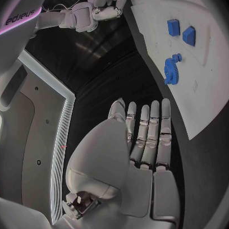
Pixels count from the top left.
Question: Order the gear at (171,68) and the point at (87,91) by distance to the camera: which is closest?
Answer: the gear at (171,68)

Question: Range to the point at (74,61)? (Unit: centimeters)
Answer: 102.3 centimeters

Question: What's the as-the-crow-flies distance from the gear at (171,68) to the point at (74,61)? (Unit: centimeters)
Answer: 130.2 centimeters

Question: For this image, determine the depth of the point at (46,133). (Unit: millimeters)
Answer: 908 millimeters

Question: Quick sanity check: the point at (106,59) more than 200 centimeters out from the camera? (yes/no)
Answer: no

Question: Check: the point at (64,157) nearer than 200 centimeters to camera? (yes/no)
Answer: yes

